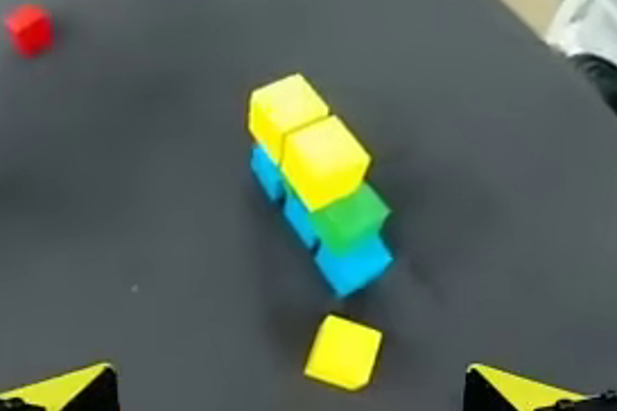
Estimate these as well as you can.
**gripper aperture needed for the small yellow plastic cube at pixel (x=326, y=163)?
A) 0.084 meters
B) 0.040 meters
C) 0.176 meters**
B) 0.040 meters

